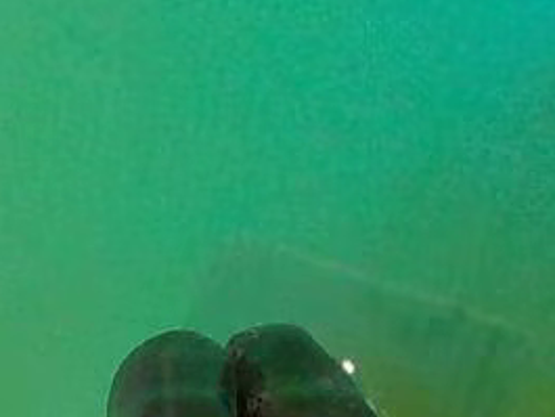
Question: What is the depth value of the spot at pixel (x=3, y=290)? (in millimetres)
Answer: 154 millimetres

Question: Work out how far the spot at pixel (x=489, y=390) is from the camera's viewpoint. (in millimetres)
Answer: 118 millimetres

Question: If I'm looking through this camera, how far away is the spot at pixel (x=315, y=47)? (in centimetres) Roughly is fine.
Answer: 12 centimetres

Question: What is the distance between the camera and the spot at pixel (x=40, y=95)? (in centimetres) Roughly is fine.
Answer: 15 centimetres

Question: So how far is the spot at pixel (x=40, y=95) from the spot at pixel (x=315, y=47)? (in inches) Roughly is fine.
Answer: 2 inches

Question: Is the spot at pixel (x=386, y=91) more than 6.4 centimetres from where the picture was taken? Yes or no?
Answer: yes

